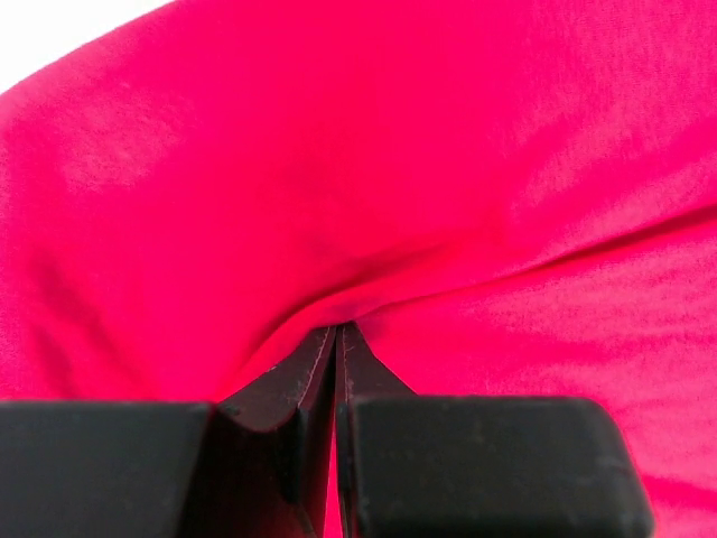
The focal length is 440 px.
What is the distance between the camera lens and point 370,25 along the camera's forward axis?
109 mm

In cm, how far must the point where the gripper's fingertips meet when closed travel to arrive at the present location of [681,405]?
13.4

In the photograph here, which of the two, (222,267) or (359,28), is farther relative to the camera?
(222,267)

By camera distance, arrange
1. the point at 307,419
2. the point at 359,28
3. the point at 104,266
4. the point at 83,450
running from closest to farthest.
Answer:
the point at 83,450 < the point at 307,419 < the point at 359,28 < the point at 104,266

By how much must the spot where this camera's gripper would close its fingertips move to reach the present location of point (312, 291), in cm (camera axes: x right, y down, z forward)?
(-0.8, -1.2, -1.2)

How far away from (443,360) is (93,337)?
0.378 feet

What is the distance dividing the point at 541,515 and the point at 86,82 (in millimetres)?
134

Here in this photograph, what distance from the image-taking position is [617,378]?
0.509 feet

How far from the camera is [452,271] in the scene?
0.440 feet

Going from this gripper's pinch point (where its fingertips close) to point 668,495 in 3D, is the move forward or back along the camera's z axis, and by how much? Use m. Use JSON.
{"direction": "forward", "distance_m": 0.037}

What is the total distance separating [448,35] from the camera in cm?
11.2

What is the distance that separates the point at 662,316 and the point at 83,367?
0.642 ft

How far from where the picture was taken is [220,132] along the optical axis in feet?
0.390

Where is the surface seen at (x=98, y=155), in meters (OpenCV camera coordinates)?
(-0.071, -0.033, 0.120)

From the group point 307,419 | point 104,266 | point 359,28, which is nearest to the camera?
point 307,419

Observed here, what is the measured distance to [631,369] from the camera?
0.155m

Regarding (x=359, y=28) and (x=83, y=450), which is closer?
(x=83, y=450)

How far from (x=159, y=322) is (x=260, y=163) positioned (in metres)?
0.062

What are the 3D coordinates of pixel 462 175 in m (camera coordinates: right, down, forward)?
(0.031, -0.029, 0.126)

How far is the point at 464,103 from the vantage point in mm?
120

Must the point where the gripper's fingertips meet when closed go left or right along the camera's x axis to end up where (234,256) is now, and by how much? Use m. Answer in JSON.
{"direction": "left", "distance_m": 0.031}

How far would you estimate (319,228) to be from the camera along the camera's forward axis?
0.424ft

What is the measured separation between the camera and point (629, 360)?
15.4cm

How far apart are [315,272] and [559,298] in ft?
0.260

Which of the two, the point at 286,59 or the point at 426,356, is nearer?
the point at 286,59

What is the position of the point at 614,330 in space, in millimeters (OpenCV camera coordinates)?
(89, 19, 149)

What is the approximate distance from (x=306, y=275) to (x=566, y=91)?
0.294 ft
